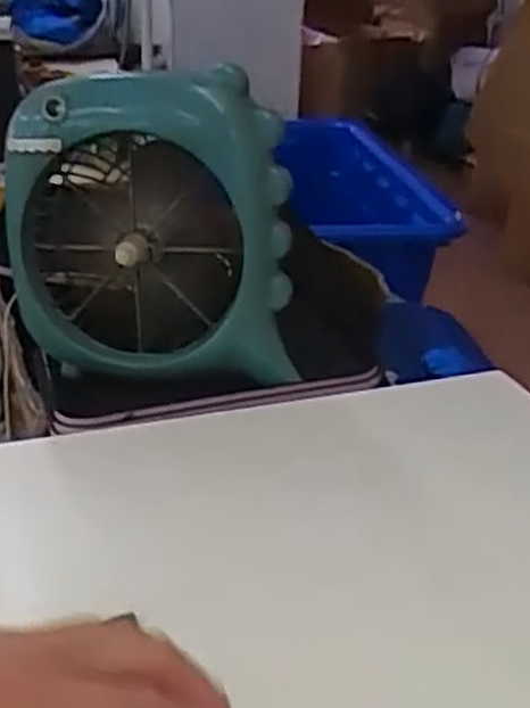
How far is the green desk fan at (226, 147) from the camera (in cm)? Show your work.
Endpoints: (152, 72), (152, 376)
Physical span ≈ 25.2 cm
Span in the image = 376 - 72 = 304 px
Focal length ≈ 870 px
Distance = focal length · physical span / span in the image = 870 · 25.2 / 304 = 72.1 cm
